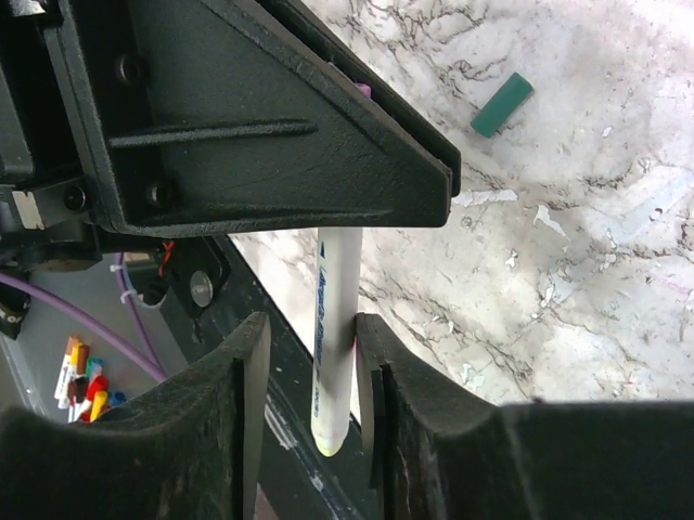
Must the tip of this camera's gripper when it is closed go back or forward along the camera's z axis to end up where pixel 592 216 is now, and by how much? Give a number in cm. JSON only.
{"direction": "forward", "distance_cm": 6.3}

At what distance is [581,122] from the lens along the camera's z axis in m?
0.211

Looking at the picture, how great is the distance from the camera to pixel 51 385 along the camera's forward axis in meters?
0.641

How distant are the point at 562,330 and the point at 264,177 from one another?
0.569 ft

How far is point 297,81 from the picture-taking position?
10.3 centimetres

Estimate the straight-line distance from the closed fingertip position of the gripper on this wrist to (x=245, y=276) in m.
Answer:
0.229

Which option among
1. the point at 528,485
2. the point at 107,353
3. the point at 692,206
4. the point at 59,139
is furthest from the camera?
the point at 107,353

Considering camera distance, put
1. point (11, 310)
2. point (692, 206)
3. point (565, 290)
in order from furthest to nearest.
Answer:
point (11, 310), point (565, 290), point (692, 206)

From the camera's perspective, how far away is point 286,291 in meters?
0.339

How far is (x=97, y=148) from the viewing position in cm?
10.7

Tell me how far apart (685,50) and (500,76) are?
74mm

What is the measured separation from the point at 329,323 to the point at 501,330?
136mm

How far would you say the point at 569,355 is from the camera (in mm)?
224

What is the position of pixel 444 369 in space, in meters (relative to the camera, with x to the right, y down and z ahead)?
(0.055, 0.062, 0.266)

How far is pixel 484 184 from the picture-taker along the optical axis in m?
0.241

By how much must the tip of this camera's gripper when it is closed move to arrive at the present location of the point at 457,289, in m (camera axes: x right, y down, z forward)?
(0.070, -0.003, 0.107)

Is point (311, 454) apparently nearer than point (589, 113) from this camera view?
No

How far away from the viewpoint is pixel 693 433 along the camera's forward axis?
3.4cm

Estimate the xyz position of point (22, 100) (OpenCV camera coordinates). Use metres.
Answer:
(-0.072, -0.036, 0.102)

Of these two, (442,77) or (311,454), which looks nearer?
(442,77)

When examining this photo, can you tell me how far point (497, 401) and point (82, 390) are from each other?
501 mm

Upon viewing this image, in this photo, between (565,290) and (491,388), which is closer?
(565,290)

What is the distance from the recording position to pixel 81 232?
1.073 ft

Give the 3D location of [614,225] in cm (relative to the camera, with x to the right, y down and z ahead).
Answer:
(11.7, -1.5, 20.7)

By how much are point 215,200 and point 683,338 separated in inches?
7.65

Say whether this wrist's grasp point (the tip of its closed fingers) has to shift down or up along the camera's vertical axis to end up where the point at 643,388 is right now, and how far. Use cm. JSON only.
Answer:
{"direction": "down", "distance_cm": 3.7}

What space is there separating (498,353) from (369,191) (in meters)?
0.168
